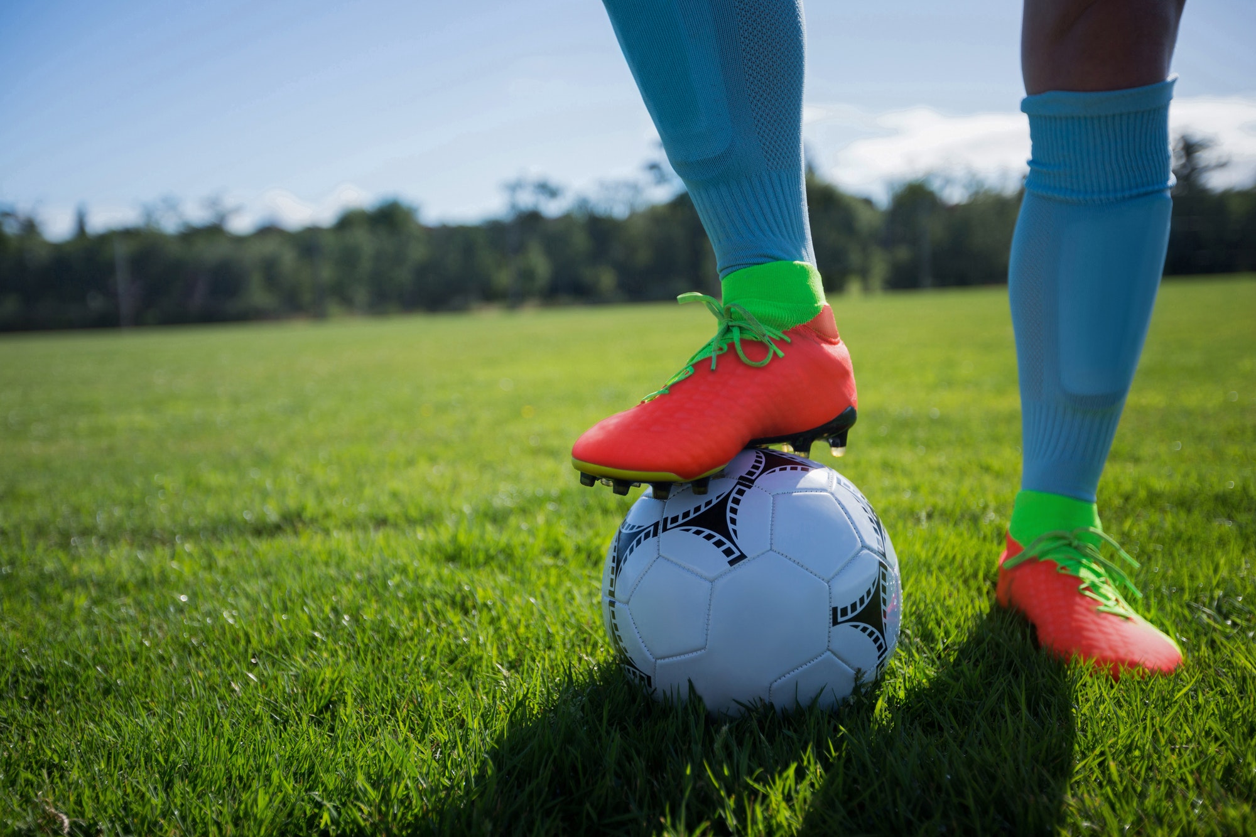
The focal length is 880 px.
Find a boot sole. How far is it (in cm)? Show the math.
Pixel: (702, 483)
Opposite edges: (581, 483), (853, 425)
Apparent size = sqrt((853 - 581)^2 + (483 - 425)^2) = 278 px
Real size: about 20.2 cm
Depth = focal length * real size / apparent size = 880 * 20.2 / 278 = 63.9 cm
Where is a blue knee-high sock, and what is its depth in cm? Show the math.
Pixel: (1088, 272)
Opposite edges: (1061, 494), (1110, 91)
Apparent size = sqrt((1110 - 1061)^2 + (494 - 91)^2) = 406 px
Real size: about 33.2 cm
Depth = focal length * real size / apparent size = 880 * 33.2 / 406 = 72.0 cm
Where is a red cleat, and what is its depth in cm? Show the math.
Pixel: (727, 405)
Opposite edges: (576, 468), (848, 352)
Apparent size = sqrt((848 - 576)^2 + (468 - 352)^2) = 296 px
Real size: about 22.5 cm
Depth = focal length * real size / apparent size = 880 * 22.5 / 296 = 66.9 cm
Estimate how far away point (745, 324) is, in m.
0.691
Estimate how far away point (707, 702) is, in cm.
63.4
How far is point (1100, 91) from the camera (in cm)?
68.3
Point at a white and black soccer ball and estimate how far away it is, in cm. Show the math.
Pixel: (755, 588)
Opposite edges: (601, 601), (898, 576)
Apparent size = sqrt((898 - 601)^2 + (601 - 576)^2) = 298 px
Real size: about 21.7 cm
Depth = focal length * real size / apparent size = 880 * 21.7 / 298 = 64.1 cm
